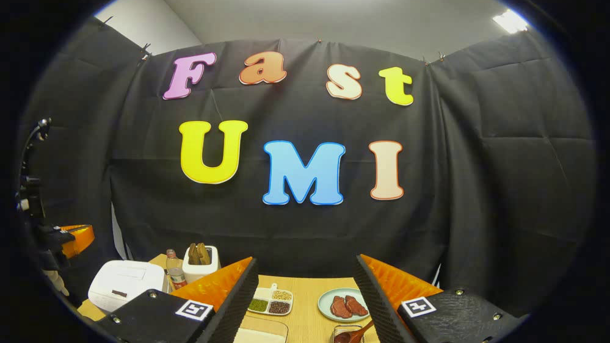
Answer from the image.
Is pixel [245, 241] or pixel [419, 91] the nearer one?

Pixel [245, 241], by the look of it.

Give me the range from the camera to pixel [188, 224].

It's about 0.777m away.

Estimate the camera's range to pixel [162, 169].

0.763m or so.

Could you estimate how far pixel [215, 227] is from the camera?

Approximately 0.788m.

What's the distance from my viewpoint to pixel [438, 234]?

The depth is 0.768m.

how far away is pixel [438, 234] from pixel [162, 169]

I'd say 1.389m.

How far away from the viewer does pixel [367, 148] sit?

Its depth is about 0.866m.

